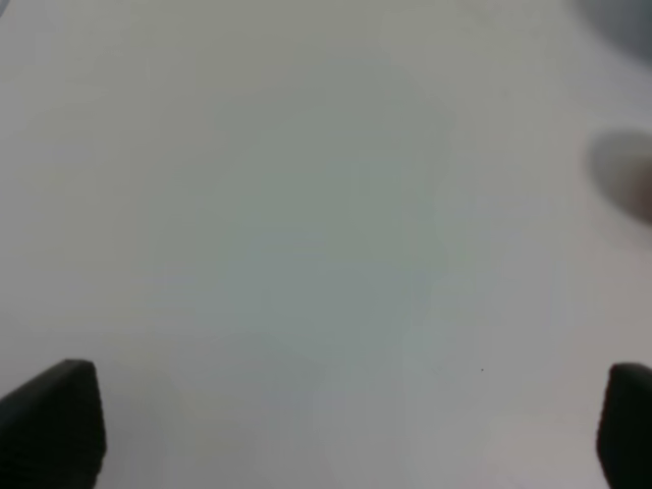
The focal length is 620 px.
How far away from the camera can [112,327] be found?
0.348m

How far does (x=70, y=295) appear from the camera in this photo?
35.8cm

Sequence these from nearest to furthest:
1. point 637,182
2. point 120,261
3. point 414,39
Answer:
point 120,261
point 637,182
point 414,39

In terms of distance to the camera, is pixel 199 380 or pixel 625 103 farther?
pixel 625 103

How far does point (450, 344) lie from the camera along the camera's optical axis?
356mm

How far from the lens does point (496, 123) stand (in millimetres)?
454

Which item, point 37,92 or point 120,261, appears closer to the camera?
point 120,261

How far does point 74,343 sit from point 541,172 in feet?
1.041

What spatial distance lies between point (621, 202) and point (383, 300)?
0.605 ft

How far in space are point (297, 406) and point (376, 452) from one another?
4.7 cm

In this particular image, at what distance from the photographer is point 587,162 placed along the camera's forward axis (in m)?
0.439

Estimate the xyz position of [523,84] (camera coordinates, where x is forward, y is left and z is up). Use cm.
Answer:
(47.9, -15.2, 12.0)

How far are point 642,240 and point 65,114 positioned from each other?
0.396m

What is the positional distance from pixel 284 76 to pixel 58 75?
0.163m

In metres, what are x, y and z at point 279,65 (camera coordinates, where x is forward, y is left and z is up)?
(0.475, 0.035, 0.134)

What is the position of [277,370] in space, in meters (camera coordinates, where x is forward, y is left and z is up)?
(0.340, 0.026, -0.071)

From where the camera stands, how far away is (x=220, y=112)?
444 mm

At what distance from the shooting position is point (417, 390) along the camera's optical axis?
33.9 cm

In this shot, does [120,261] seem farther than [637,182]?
No

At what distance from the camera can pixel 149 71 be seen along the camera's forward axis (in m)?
0.461

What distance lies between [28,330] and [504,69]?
382mm

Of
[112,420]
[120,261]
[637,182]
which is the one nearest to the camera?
[112,420]

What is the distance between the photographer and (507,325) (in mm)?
365
